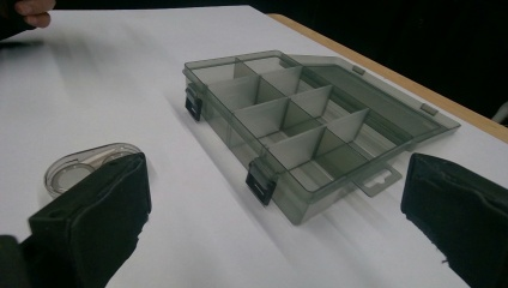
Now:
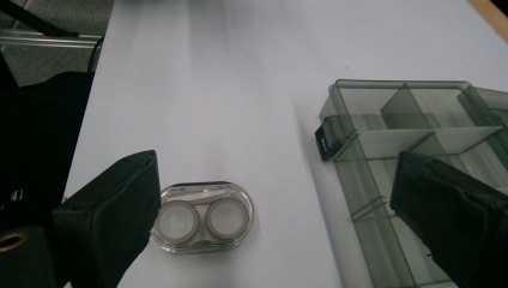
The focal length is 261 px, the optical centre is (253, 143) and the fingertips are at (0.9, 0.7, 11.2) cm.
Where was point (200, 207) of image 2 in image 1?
[96, 164]
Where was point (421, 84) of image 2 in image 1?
[247, 57]
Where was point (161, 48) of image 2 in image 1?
[33, 85]
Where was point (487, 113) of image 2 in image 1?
[303, 69]
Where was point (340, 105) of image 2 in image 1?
[194, 78]
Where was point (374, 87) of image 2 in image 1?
[216, 64]
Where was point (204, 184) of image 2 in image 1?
[93, 149]
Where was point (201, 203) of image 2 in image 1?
[96, 161]
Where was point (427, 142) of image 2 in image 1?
[263, 86]
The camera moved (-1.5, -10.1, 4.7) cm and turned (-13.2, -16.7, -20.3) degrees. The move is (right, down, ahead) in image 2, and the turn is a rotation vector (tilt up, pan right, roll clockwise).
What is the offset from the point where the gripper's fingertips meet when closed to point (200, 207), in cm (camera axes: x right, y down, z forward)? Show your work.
In image 1: (96, 164)
Lens distortion: small
With the camera's turn undone = (96, 164) rotated by (13.2, 16.7, 20.3) degrees = (195, 67)
Parallax in y = 67 − 207 = -140 px
Pixels from centre = 67 − 143 = -76 px
Depth = (focal length × move down − pixels from centre × move ahead) / parallax = (261 × (-10.1) − (-76) × 4.7) / (-140) = (-2636.1 − (-357.2)) / (-140) = -2278.9 / (-140) = 16.3 cm
Right of the camera = (x − centre x) × depth / focal length = (200 − 253) × 16.3 / 261 = -3.3 cm
Down from the camera = (y − centre y) × depth / focal length = (207 − 143) × 16.3 / 261 = 4.0 cm
From the fingertips = (right, down, depth) − fingertips = (-3.3, 4.0, 16.3) − (0.9, 0.7, 11.2) = (-4.2, 3.3, 5.1) cm
Between the fingers? no
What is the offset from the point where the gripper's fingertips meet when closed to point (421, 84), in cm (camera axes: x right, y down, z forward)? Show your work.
In image 1: (247, 57)
Lens distortion: small
With the camera's turn undone = (247, 57) rotated by (13.2, 16.7, 20.3) degrees = (376, -4)
Parallax in y = -4 − 84 = -88 px
Pixels from centre = -4 − 143 = -147 px
Depth = (focal length × move down − pixels from centre × move ahead) / parallax = (261 × (-10.1) − (-147) × 4.7) / (-88) = (-2636.1 − (-690.9)) / (-88) = -1945.2 / (-88) = 22.1 cm
Right of the camera = (x − centre x) × depth / focal length = (421 − 253) × 22.1 / 261 = 14.2 cm
Down from the camera = (y − centre y) × depth / focal length = (84 − 143) × 22.1 / 261 = -5.0 cm
From the fingertips = (right, down, depth) − fingertips = (14.2, -5.0, 22.1) − (0.9, 0.7, 11.2) = (13.3, -5.7, 10.9) cm
Between the fingers? no
